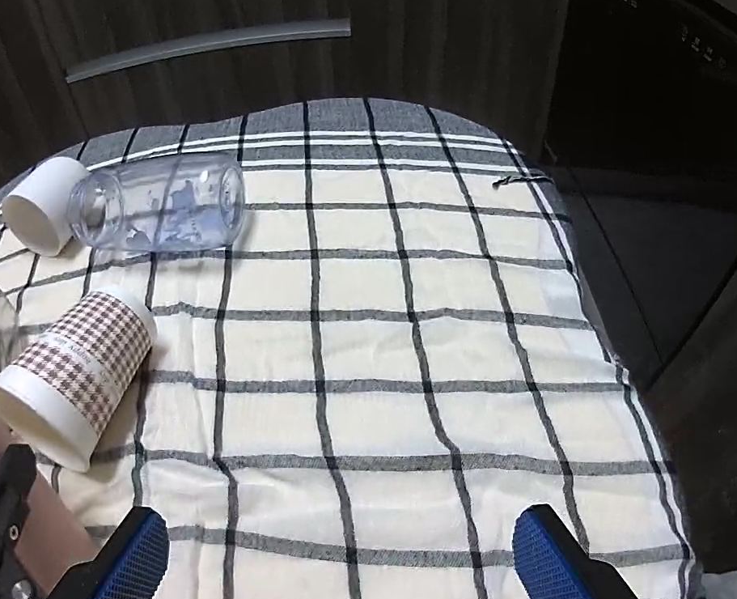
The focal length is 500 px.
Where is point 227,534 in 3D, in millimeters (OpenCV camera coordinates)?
(-68, 112, 214)

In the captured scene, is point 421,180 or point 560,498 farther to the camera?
point 421,180

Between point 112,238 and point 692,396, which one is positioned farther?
point 692,396

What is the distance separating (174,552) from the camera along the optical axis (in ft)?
0.677

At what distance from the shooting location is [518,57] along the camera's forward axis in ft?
2.934

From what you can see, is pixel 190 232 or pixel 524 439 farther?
pixel 190 232

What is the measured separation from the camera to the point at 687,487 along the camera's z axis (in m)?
0.526

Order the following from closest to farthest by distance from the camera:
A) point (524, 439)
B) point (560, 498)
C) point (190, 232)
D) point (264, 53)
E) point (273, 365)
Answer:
point (560, 498) < point (524, 439) < point (273, 365) < point (190, 232) < point (264, 53)

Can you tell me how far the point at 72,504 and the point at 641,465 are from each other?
1.034 feet

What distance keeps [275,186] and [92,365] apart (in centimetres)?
21.9

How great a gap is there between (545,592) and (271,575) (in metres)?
0.157

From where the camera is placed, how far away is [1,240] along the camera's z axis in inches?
14.85

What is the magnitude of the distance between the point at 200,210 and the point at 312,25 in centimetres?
71.6

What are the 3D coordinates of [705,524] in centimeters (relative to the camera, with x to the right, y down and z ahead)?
(43.5, 26.1, 47.5)

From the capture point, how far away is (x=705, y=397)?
0.509 metres

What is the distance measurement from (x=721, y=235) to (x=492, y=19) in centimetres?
60.9

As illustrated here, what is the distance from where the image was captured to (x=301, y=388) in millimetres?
272

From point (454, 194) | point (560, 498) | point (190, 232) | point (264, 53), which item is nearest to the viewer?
point (560, 498)

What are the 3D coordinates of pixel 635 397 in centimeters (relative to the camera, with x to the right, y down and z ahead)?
(16.1, 5.3, 26.4)

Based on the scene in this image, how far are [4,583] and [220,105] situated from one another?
1005 mm

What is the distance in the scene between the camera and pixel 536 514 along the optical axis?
3.92 inches

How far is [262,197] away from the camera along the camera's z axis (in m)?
0.385

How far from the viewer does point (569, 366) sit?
0.278 meters
